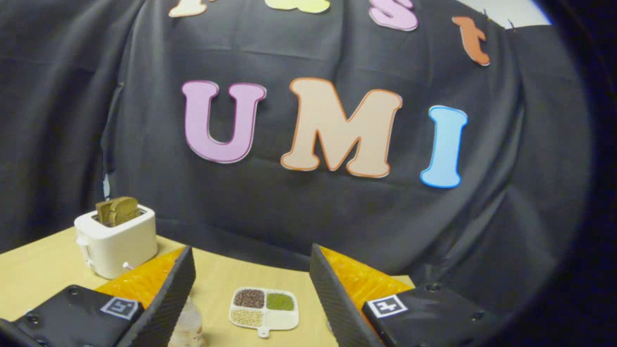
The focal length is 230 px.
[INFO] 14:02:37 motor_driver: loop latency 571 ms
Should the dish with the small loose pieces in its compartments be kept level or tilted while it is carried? Level
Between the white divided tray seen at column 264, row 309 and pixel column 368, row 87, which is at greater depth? pixel column 368, row 87
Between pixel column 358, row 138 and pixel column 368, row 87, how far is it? 179 millimeters
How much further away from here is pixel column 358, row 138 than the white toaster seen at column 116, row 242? 327 millimeters
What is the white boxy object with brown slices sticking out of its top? A toaster
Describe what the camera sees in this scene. A gripper with two dark, orange-lined jaws reaches over a light wooden table holding several items in front of a black cloth backdrop. Large colourful letters are fixed to the cloth.
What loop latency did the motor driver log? The motor driver logged a loop latency of 571 ms.
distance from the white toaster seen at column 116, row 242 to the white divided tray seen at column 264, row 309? 364 millimeters
